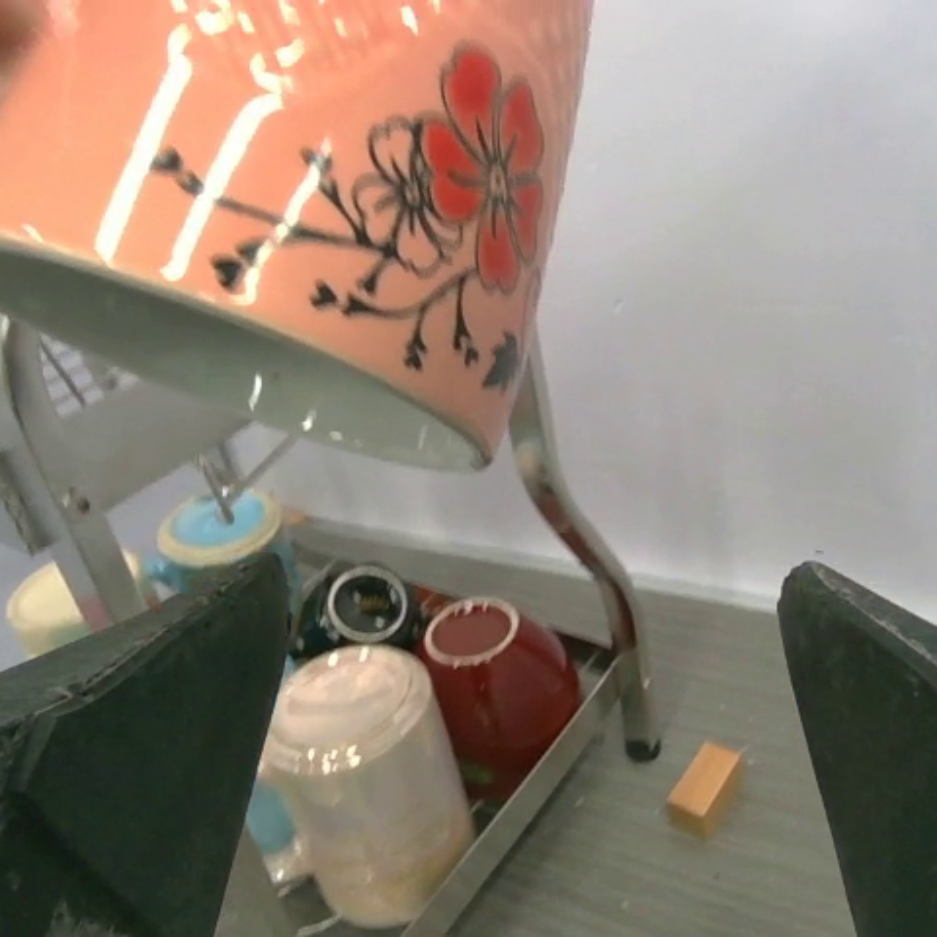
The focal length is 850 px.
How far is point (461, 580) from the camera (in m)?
0.77
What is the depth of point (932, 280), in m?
0.52
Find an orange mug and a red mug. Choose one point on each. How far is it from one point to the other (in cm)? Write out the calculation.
Orange mug: at (250, 180), depth ≈ 9.3 cm
Red mug: at (498, 662), depth ≈ 48.0 cm
Difference across the image ≈ 13.8 cm
Depth difference = 48.0 − 9.3 = 38.7 cm
Distance = √(difference across the image² + depth difference²) = √(13.8² + 38.7²) = 41.1 cm
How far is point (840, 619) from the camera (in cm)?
12.2
